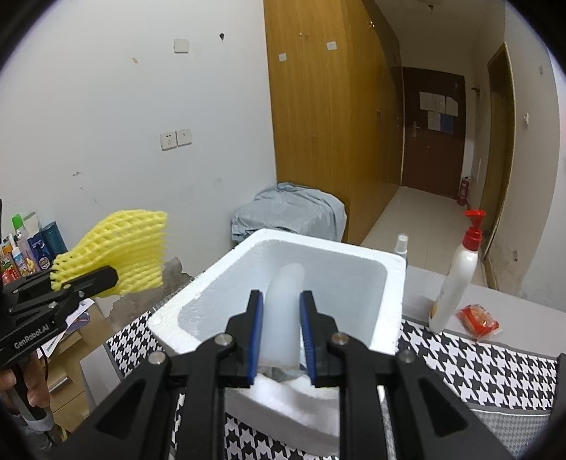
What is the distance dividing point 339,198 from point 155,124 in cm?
117.0

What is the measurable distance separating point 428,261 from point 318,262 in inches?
71.28

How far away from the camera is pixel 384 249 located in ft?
5.861

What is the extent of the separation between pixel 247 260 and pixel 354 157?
129.1 centimetres

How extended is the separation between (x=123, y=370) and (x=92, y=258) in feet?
0.815

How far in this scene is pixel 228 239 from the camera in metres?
1.416

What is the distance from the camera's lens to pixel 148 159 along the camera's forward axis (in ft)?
2.838

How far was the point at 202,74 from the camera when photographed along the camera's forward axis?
926mm

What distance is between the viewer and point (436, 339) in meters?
0.256

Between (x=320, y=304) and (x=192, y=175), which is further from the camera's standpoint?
(x=192, y=175)

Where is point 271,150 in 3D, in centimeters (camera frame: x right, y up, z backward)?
(-7.9, 58.1, -154.7)

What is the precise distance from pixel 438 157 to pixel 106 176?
3.909 m

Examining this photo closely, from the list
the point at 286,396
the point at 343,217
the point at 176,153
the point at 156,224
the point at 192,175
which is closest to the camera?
the point at 286,396

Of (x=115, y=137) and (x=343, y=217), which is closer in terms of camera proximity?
(x=115, y=137)

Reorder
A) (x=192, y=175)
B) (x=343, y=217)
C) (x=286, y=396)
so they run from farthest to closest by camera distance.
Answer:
(x=343, y=217)
(x=192, y=175)
(x=286, y=396)

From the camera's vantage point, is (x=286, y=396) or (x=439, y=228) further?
(x=439, y=228)

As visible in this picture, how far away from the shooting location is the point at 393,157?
8.069 feet

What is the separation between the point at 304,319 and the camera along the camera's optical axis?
0.097 metres

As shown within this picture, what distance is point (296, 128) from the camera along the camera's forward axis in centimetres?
138.5

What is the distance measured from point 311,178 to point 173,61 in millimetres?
1142

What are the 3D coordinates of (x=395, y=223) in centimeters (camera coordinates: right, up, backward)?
(121.5, 7.6, -219.2)

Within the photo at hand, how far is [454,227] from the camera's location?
2.039m

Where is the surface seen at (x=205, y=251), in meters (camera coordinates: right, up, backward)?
(-0.468, -0.126, -1.279)
